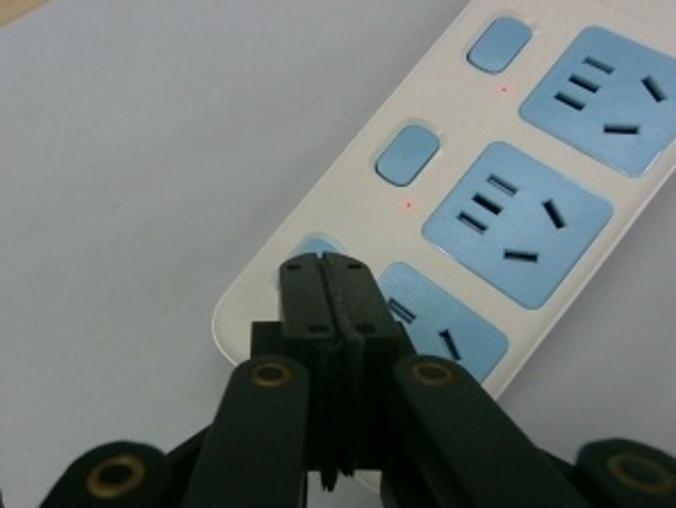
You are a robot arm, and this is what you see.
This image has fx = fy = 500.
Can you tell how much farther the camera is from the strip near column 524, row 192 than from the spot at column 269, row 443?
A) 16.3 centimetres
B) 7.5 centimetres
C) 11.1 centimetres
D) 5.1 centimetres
B
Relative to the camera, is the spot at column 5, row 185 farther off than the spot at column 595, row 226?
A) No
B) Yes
B
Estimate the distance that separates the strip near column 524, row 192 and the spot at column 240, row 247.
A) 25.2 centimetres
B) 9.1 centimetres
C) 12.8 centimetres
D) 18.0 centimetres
B
